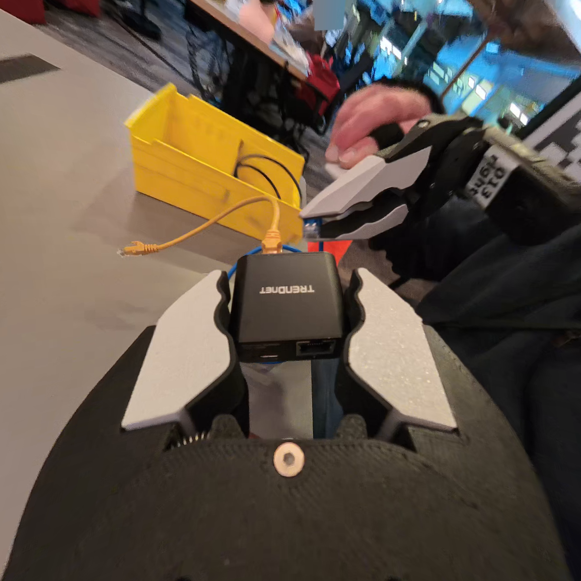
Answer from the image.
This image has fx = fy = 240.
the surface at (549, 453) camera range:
20.2 centimeters
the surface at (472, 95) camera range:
476.4 centimeters
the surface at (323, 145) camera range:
353.8 centimeters
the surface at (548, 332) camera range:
24.8 centimeters
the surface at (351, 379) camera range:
6.9 centimeters
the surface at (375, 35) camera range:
426.8 centimeters
